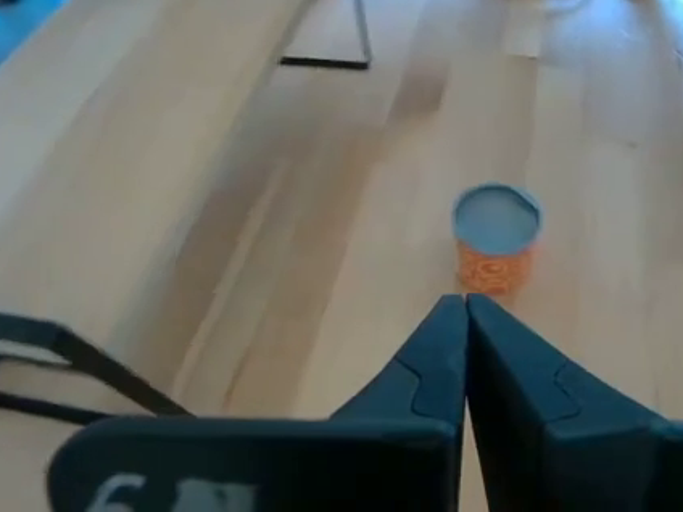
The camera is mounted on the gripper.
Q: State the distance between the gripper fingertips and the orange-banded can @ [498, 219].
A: roughly 27.7 cm
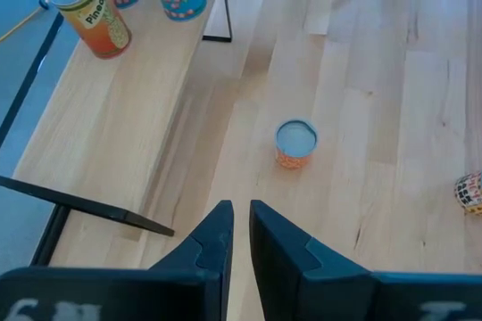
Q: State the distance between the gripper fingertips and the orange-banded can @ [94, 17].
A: roughly 36.6 cm
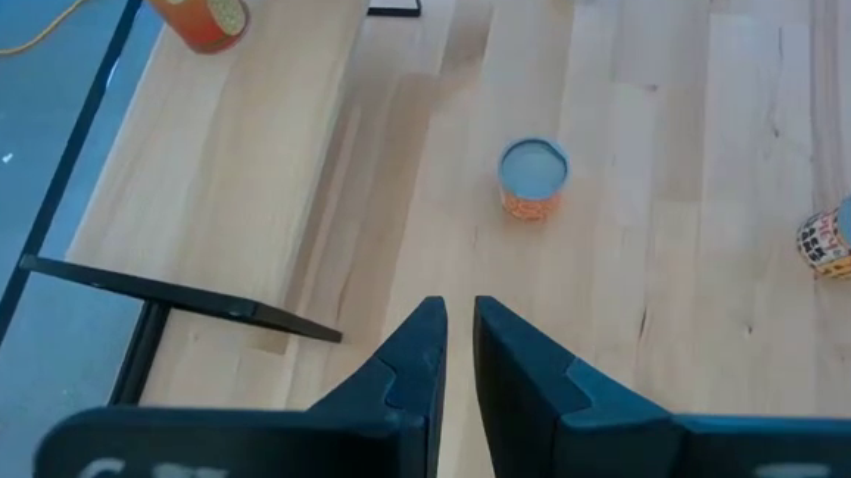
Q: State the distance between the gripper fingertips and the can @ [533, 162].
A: roughly 36.5 cm
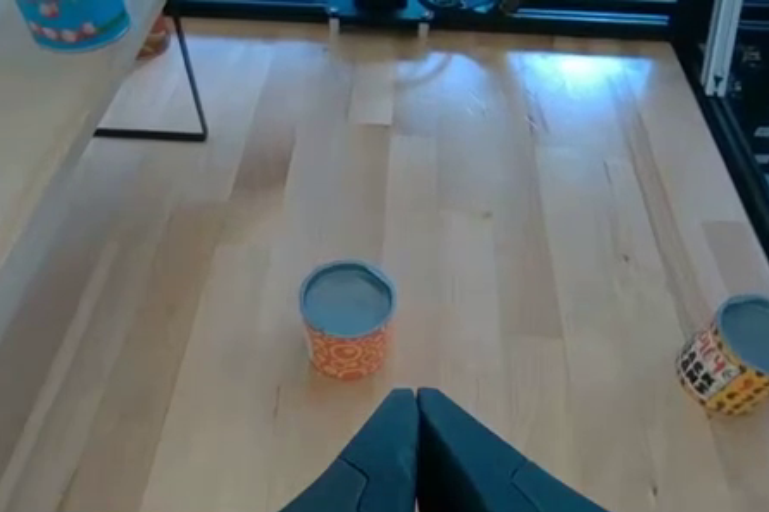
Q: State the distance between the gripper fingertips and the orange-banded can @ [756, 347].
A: roughly 35.5 cm
